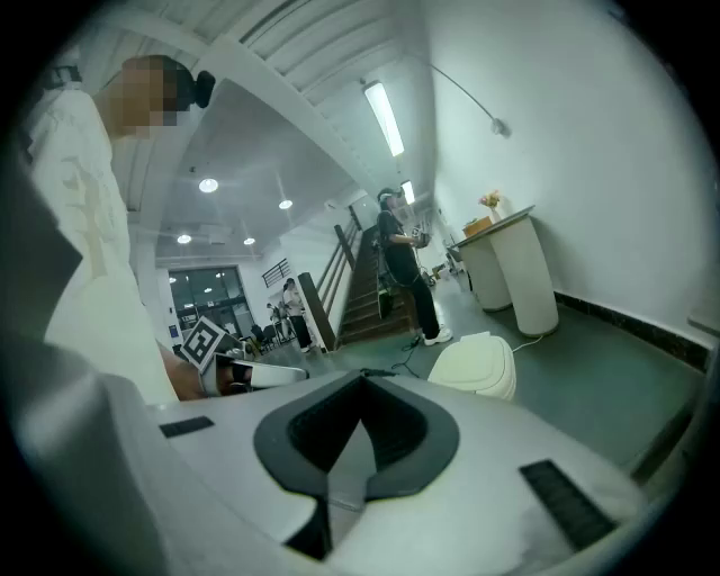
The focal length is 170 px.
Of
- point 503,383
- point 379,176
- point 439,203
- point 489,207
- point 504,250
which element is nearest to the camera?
point 503,383

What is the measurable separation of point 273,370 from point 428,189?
5.199 meters

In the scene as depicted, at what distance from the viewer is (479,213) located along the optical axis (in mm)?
1881

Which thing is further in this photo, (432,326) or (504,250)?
(432,326)

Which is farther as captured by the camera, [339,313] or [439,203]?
[439,203]

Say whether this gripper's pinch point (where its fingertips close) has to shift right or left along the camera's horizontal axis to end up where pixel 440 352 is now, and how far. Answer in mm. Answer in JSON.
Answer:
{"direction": "right", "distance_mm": 680}

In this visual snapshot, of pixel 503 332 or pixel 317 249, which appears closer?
pixel 503 332

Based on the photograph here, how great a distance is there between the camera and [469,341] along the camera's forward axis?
0.508 meters

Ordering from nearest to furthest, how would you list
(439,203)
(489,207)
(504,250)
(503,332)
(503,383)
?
(503,383) → (504,250) → (503,332) → (489,207) → (439,203)

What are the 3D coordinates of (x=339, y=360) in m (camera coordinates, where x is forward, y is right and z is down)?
(2.192, -0.291, 1.035)

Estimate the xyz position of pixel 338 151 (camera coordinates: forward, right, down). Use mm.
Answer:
(1927, -301, -1806)

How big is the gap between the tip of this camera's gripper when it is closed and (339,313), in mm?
3127

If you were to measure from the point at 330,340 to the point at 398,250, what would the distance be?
188.1 centimetres

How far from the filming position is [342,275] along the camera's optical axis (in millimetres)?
3889

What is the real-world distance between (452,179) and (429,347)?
2.503 metres

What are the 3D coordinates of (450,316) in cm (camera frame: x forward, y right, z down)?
(195.9, 113.0, 39.8)

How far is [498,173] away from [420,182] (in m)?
3.105

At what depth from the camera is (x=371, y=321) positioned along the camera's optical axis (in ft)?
8.804

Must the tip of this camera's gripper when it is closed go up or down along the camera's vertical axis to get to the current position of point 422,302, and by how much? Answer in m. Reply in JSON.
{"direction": "down", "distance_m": 0.105}

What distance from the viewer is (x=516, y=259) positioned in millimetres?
811

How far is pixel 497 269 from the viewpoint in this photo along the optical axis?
1.321 m

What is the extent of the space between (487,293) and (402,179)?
3165 millimetres

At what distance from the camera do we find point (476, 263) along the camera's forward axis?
1.471 meters

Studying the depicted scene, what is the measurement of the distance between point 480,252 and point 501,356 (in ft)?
4.574

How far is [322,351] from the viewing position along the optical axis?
2748mm

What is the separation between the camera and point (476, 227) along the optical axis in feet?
4.089

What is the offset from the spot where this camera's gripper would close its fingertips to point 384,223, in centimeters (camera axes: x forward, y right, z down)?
(139.0, 22.5, -62.1)
